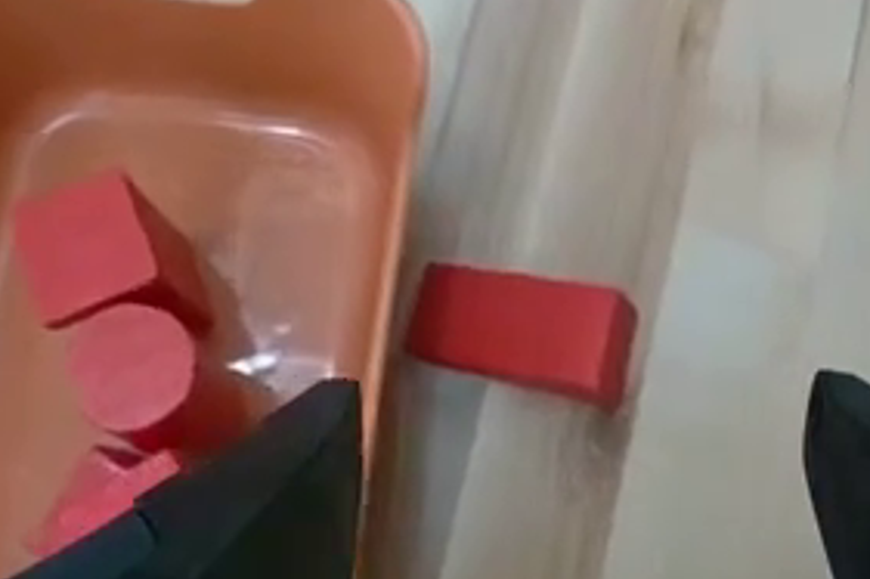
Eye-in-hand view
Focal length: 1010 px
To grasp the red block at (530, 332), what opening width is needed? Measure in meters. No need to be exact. Roughly 0.03 meters
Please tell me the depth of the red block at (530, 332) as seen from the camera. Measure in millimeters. Roughly 279 millimeters
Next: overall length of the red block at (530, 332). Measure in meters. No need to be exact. Roughly 0.06 meters
